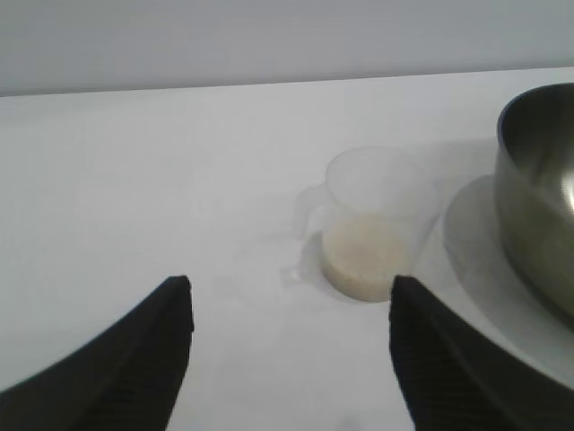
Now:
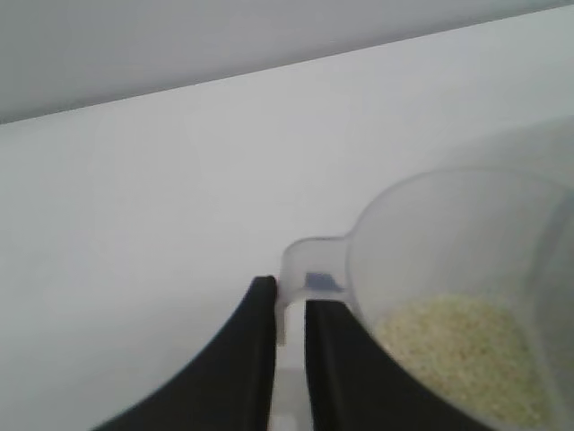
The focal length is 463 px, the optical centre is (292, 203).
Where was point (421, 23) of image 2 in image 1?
[414, 67]
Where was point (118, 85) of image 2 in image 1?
[207, 76]
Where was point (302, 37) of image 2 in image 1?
[333, 63]
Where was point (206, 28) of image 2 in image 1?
[272, 48]
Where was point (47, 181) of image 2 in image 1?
[170, 129]
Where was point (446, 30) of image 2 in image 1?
[430, 74]
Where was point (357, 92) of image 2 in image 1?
[365, 106]
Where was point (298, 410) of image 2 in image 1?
[318, 249]
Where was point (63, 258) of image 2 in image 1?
[188, 170]
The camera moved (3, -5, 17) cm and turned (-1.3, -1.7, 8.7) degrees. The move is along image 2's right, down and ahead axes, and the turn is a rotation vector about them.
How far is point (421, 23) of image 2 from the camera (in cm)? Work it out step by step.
Match in image 1: (414, 67)
Lens distortion: small
Without the rotation = (414, 67) rotated by (1.3, 1.7, -8.7) degrees = (407, 36)
Shift in x = 407 - 421 = -14 px
Pixels from centre = 407 - 292 = 115 px
Depth = (focal length * move right - pixels from centre * move ahead) / shift = (463 * 3 - 115 * 17) / (-14) = (1389 - 1955) / (-14) = -566 / (-14) = 40.4 cm
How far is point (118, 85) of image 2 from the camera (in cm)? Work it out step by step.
Match in image 1: (207, 76)
Lens distortion: small
Without the rotation = (207, 76) rotated by (1.3, 1.7, -8.7) degrees = (202, 79)
Shift in x = 202 - 118 = 84 px
Pixels from centre = 202 - 292 = -90 px
Depth = (focal length * move right - pixels from centre * move ahead) / shift = (463 * 3 - (-90) * 17) / 84 = (1389 - (-1530)) / 84 = 2919 / 84 = 34.8 cm
